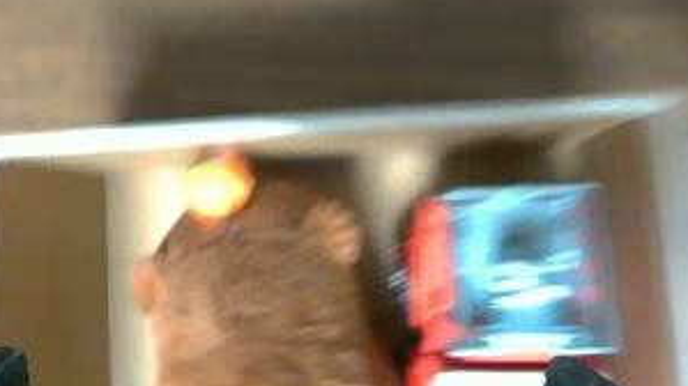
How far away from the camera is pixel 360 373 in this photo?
8.99 inches

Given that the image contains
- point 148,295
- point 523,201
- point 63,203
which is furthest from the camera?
point 63,203

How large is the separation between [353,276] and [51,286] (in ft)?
0.33

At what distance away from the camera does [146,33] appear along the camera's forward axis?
11.70 inches

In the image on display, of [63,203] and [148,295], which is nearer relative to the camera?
[148,295]

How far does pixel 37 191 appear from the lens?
235mm

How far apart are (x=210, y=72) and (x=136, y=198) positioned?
59 millimetres

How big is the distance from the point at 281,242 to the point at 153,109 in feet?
0.34

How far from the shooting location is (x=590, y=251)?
20.8cm

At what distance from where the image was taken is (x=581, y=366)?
0.304 ft

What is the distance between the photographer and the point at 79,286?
10.57 inches

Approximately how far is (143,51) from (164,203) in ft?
0.21

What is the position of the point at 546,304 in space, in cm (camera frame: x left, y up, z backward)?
(-5.3, -2.9, -20.7)

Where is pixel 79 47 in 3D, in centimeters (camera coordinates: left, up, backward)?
(11.0, 6.1, -29.9)

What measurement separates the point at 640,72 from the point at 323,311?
0.15 m

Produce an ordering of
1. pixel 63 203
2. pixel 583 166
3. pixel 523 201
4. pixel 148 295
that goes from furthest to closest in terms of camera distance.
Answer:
pixel 583 166, pixel 63 203, pixel 148 295, pixel 523 201

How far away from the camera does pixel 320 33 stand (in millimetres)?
292

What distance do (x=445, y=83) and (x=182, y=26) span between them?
0.11m

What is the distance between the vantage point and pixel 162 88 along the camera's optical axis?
0.30 m

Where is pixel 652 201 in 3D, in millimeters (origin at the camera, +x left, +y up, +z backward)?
(-88, -2, -224)

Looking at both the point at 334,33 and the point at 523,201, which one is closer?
the point at 523,201

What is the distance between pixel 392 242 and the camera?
284 mm
